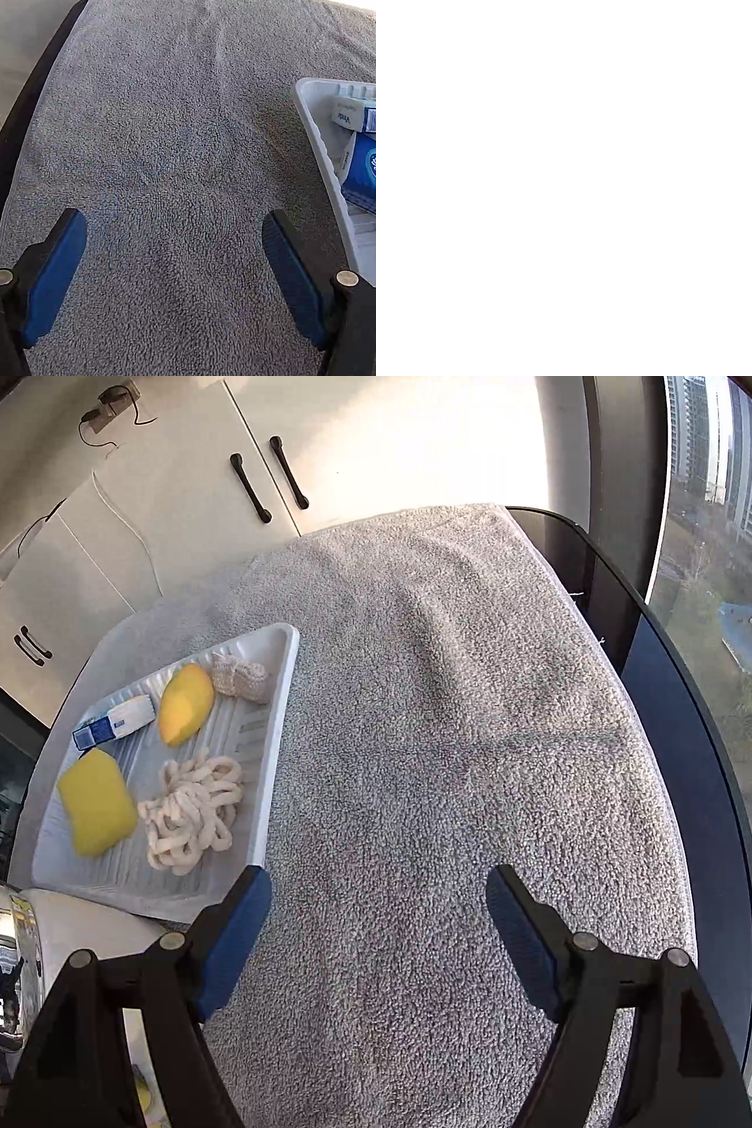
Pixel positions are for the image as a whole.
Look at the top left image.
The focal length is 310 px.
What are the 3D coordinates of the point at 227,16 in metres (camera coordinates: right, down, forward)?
(0.053, -0.212, 0.348)

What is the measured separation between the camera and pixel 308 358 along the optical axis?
6.02 inches

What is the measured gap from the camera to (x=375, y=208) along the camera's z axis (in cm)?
19.7

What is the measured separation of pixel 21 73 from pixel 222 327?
69.1 centimetres

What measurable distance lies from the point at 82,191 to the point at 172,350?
117 mm

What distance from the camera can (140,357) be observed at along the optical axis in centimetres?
15.2

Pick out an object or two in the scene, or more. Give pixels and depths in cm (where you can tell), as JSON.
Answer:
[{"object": "blue tissue pack", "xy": [375, 178], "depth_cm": 19.0}, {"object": "white ribbed tray", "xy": [314, 110]}]

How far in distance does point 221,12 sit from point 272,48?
0.099m

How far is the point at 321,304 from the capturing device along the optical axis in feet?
0.233

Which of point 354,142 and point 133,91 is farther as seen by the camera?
point 133,91

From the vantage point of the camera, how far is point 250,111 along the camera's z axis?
0.840 ft

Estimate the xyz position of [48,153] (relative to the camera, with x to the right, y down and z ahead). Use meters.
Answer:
(-0.103, -0.023, 0.215)

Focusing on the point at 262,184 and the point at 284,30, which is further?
the point at 284,30

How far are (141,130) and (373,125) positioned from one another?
0.180 metres

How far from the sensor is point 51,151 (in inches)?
8.52

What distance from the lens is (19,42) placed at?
1.769 ft

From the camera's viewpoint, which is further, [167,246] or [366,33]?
[366,33]

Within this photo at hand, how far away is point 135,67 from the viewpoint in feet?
0.914
